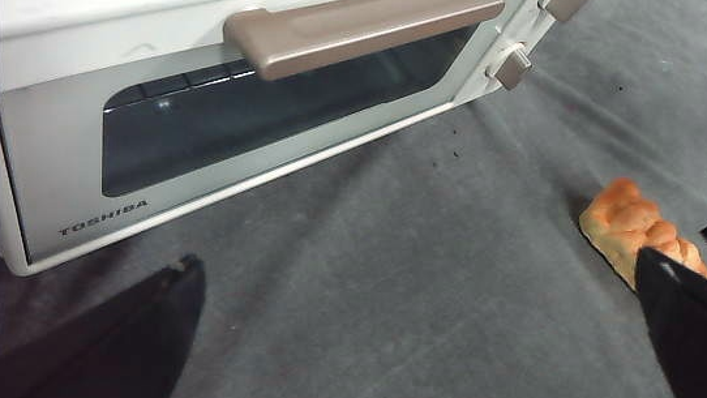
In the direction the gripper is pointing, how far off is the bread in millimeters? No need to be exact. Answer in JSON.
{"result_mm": 297}

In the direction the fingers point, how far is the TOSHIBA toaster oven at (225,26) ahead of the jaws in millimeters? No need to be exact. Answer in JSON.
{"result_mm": 114}

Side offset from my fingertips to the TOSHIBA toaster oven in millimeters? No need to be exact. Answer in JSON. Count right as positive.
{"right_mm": -74}

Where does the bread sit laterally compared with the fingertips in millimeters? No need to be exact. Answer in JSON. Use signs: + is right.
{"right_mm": 153}

